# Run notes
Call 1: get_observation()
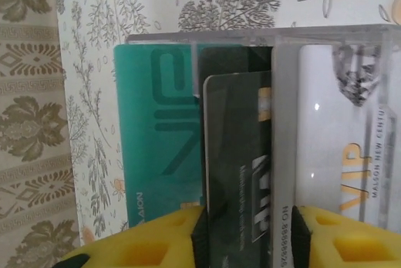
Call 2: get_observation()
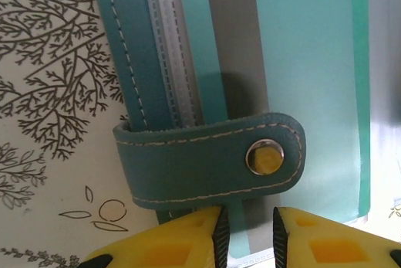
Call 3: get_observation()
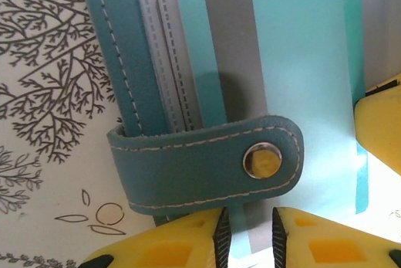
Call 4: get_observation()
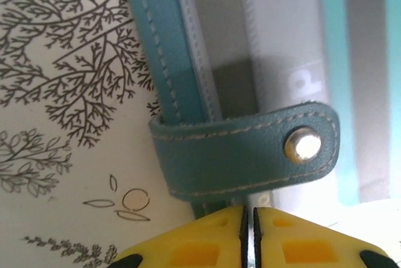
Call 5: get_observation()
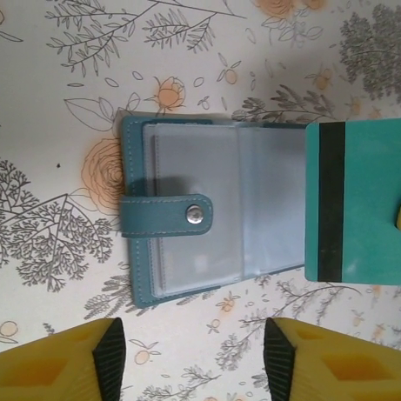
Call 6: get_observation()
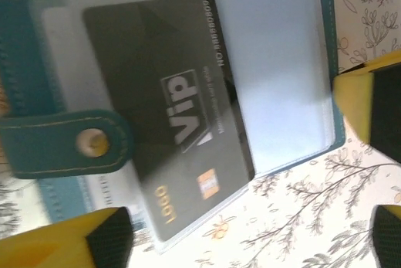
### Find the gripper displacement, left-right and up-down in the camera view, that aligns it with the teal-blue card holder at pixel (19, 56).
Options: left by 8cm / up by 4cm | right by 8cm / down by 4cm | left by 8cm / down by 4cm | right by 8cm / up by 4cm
left by 8cm / up by 4cm

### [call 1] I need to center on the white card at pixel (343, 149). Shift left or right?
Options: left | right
right

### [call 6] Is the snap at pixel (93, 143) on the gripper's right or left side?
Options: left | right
left

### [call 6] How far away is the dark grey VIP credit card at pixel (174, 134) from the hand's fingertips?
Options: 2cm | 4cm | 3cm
4cm

